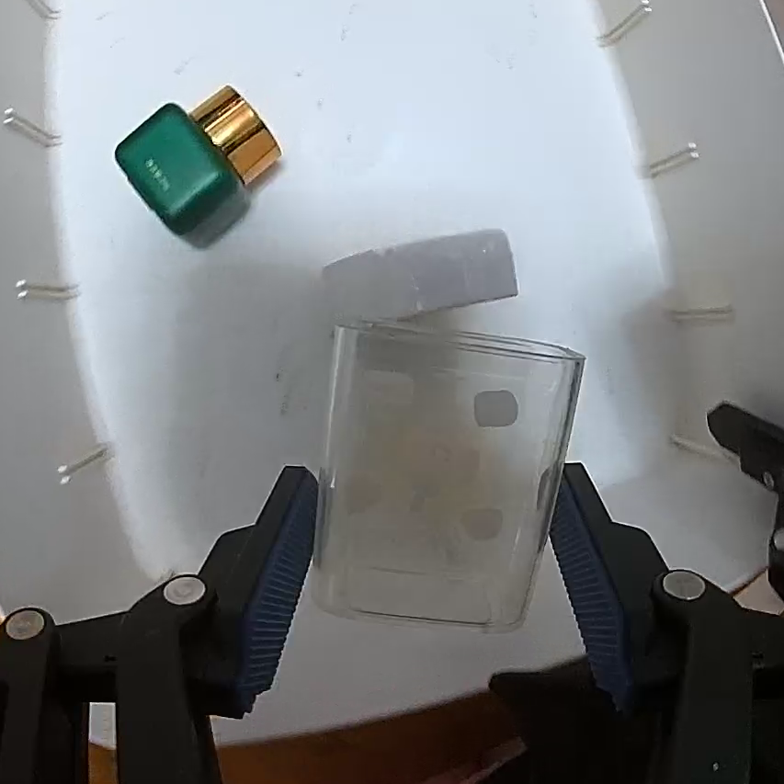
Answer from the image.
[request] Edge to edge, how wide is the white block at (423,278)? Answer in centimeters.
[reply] 2.6 cm
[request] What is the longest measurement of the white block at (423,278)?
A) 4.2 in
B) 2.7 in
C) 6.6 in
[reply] B
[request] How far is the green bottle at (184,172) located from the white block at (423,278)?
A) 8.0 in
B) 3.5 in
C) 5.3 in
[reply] B
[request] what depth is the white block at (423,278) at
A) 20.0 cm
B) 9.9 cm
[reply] A
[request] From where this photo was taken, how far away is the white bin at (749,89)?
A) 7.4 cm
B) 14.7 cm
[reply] B
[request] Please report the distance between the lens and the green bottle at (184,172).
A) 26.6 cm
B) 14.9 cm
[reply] B
